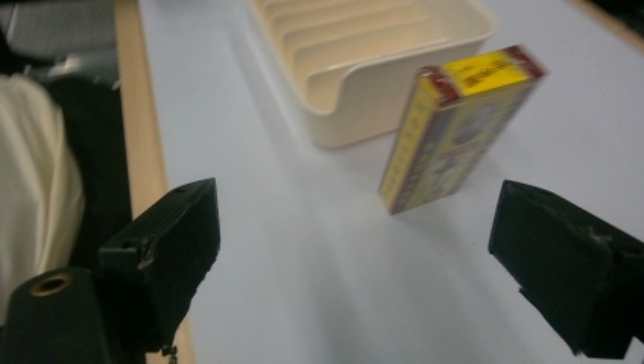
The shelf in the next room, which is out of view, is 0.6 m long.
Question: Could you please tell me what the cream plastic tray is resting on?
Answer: The cream tray is on the pale tabletop.

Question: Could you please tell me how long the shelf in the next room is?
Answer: The shelf in the next room is 0.6 m long.

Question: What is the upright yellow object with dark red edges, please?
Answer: A small cardboard box

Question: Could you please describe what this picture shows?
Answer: A robot's or hand-held gripper's two dark fingers are open over a pale tabletop, where a small yellow and dark red box stands near a cream plastic tray with ridges inside.

Question: Compute the depth of the box at pixel 456,126 in camera coordinates. Use centimetres.
Answer: 17.0

